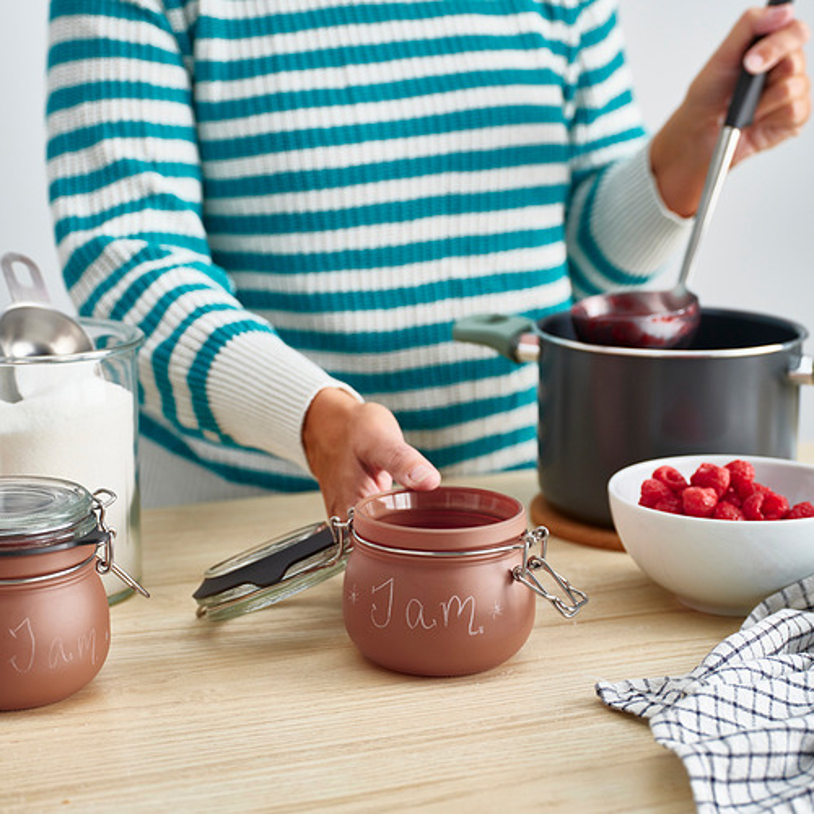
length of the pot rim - 0.17 meters.
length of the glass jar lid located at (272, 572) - 0.09 meters.
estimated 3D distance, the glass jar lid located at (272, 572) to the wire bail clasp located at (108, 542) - 0.10 meters.
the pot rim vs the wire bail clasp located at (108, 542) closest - The wire bail clasp.
